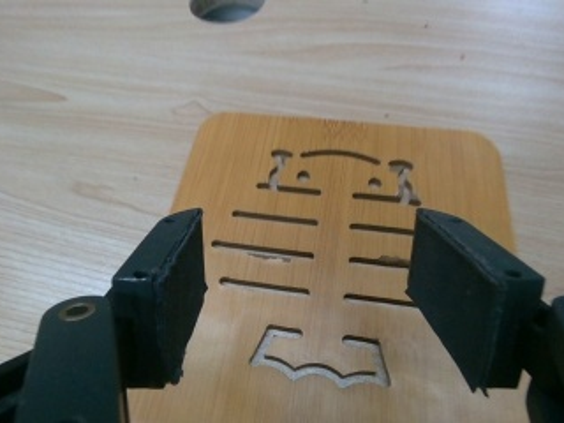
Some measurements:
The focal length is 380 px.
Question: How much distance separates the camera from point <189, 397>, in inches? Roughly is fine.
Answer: It's roughly 5 inches from the lens.

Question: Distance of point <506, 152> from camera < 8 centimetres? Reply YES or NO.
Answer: NO.

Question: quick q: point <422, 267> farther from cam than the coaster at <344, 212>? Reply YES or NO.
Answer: NO.

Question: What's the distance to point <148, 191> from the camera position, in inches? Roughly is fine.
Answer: Roughly 7 inches.

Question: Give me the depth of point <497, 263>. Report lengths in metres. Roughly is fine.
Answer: Its depth is about 0.07 metres.

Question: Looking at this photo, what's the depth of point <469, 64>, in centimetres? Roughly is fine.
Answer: 21 centimetres or so.

